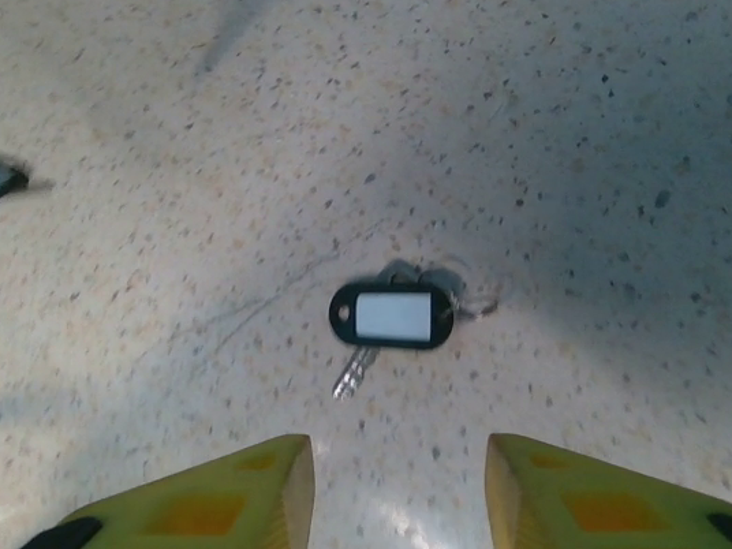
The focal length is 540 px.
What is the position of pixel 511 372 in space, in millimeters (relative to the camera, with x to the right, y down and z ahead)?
(46, 31, 167)

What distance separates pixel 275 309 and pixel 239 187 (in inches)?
2.06

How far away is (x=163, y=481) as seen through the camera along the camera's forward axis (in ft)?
0.248

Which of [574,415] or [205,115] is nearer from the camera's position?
[574,415]

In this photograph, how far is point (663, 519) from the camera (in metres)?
0.062

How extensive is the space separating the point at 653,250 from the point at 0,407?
0.299 meters

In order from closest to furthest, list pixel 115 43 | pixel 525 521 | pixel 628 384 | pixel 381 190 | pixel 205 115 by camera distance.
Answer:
pixel 525 521 < pixel 628 384 < pixel 381 190 < pixel 205 115 < pixel 115 43

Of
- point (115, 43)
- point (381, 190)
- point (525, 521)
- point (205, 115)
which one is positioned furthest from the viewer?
point (115, 43)

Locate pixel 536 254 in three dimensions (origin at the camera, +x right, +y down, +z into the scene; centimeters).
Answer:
(5.4, -0.6, 16.6)

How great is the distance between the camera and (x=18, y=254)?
0.275 meters

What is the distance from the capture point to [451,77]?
18.2cm

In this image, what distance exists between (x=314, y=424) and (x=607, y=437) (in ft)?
0.323

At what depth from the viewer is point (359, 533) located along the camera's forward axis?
0.606 ft

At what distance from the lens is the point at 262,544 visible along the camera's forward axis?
6.6cm

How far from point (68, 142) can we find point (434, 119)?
18.8 cm

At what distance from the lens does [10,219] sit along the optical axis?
28.0 centimetres

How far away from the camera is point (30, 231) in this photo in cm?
27.2

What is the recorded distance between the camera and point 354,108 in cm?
19.8

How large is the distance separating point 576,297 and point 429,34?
0.104 m

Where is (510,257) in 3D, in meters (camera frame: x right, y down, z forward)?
(0.046, -0.006, 0.169)

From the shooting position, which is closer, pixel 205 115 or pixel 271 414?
pixel 271 414

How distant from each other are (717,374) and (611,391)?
28mm
